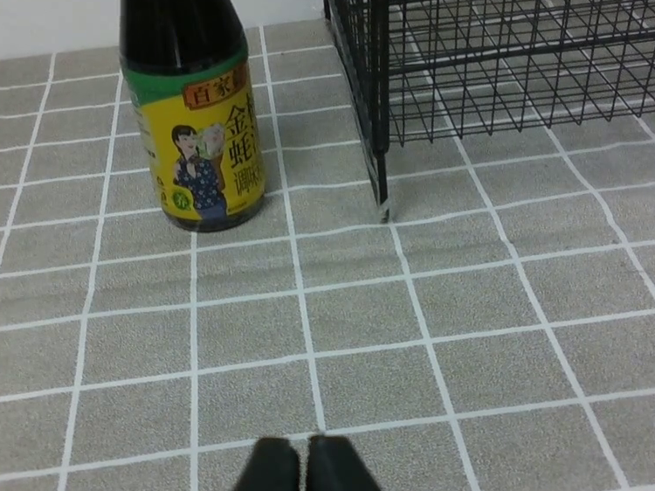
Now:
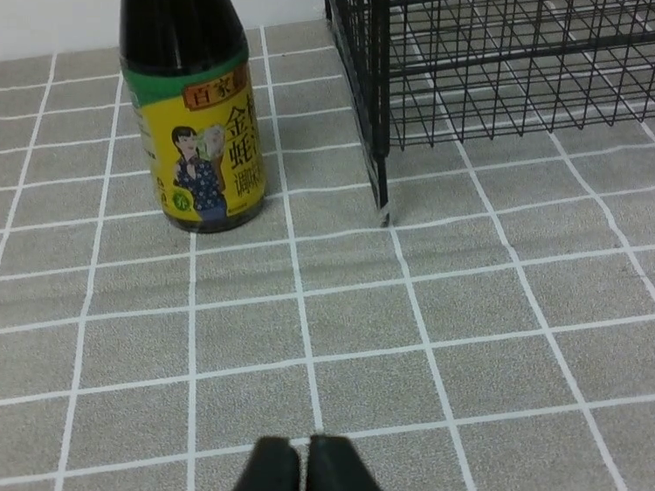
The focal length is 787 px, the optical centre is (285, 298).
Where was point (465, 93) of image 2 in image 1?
[464, 90]
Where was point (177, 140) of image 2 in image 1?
[177, 139]
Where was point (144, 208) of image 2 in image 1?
[145, 205]
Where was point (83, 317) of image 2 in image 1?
[85, 314]
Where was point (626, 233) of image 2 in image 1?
[624, 229]
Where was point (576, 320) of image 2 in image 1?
[575, 315]
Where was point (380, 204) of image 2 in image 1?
[380, 201]
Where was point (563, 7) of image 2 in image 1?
[561, 5]
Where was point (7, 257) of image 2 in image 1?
[8, 254]
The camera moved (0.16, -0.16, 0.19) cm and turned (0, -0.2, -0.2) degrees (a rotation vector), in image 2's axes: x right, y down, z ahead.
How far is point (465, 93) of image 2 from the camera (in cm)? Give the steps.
Same point in image 1: (464, 90)
Lens distortion: small
Without the rotation = (464, 90) rotated by (0, 0.2, 0.2) degrees = (468, 90)
Shift in x = 468 - 465 = 3 px, too small to triangulate
Estimated depth ≈ 45.4 cm
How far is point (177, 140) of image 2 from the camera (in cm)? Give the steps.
Same point in image 1: (177, 139)
Lens distortion: small
Without the rotation = (177, 139) rotated by (0, 0.2, 0.2) degrees = (180, 139)
Shift in x = 180 - 177 = 3 px, too small to triangulate
Estimated depth ≈ 34.2 cm
